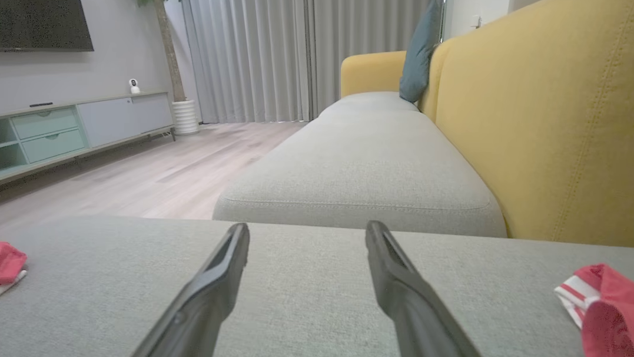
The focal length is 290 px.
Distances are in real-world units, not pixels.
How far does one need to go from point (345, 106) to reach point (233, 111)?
103.03 inches

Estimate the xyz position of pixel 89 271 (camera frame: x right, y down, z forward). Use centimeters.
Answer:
(-23.9, 9.7, 28.1)

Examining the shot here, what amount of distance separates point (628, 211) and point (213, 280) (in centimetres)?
52.5

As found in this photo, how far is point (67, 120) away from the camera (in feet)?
6.389

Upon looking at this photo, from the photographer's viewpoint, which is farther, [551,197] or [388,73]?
[388,73]

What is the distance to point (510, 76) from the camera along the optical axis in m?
0.581

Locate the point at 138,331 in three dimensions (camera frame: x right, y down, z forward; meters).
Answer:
(-0.135, 0.115, 0.200)

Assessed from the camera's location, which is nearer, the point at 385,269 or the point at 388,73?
the point at 385,269

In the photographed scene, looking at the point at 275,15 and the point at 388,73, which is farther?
the point at 275,15

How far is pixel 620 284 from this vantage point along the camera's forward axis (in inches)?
7.06

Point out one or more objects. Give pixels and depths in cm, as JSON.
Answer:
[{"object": "yellow backrest", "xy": [562, 119], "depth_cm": 40.5}]

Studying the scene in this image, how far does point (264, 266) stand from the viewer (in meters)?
0.275

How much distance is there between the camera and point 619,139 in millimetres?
357

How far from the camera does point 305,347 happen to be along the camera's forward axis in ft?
0.594

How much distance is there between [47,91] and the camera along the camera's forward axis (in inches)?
83.23

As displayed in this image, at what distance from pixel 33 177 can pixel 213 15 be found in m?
2.635

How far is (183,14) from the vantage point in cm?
366.0

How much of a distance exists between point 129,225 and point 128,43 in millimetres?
3222
